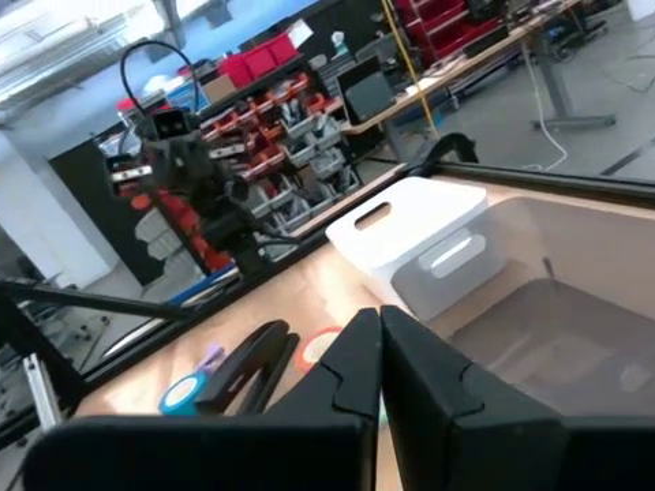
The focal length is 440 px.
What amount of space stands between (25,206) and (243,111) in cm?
341.1

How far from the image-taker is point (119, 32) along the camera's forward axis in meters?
4.154

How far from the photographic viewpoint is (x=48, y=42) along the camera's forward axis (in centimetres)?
391.5

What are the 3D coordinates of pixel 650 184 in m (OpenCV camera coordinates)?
(0.300, -0.056, 0.403)

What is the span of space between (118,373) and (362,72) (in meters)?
2.008

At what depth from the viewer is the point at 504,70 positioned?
204.73 inches

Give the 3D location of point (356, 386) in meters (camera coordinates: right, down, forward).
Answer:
(0.004, 0.021, 0.065)

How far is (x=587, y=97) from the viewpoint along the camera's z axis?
3237mm

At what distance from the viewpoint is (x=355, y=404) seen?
0.060 metres

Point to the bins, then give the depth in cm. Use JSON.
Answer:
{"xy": [452, 270], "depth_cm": 39.0}

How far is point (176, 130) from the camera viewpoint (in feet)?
1.963

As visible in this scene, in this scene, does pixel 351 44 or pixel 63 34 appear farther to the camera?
pixel 351 44

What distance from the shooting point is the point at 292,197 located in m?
2.478

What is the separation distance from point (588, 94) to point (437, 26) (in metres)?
1.870

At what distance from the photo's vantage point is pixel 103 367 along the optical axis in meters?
0.761

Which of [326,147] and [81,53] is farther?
[81,53]

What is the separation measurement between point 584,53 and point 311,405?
16.443ft

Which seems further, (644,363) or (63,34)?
(63,34)
